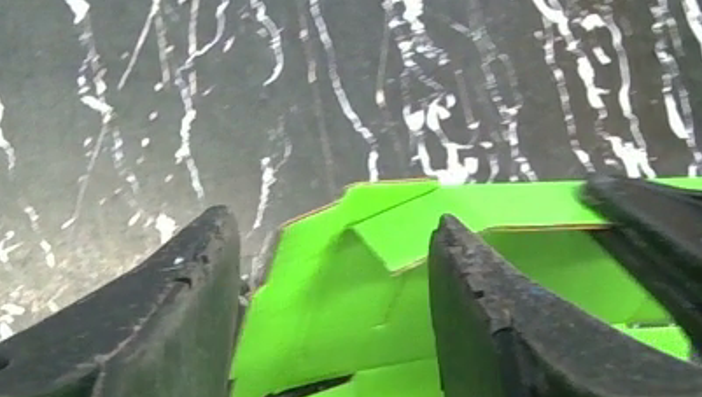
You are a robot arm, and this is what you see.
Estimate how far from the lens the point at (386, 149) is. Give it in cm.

31.7 centimeters

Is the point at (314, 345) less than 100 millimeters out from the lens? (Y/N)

N

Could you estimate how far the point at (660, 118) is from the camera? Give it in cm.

43.2 centimeters

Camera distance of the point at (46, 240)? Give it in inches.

9.3 inches

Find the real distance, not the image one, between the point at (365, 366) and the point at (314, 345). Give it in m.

0.029 meters

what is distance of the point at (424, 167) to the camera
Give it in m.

0.326 meters

